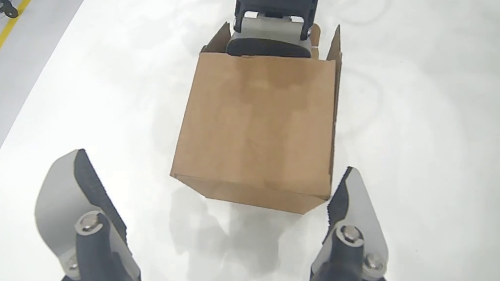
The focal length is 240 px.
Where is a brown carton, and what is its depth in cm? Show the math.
Location: (257, 133)
Endpoints: (186, 109), (335, 121)
Apparent size = sqrt((335 - 186)^2 + (121 - 109)^2) = 149 px
Physical size: about 8.2 cm
Depth = focal length * physical size / apparent size = 240 * 8.2 / 149 = 13.2 cm
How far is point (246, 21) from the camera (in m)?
0.15
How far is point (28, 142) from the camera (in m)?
0.25
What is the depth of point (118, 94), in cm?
24.9
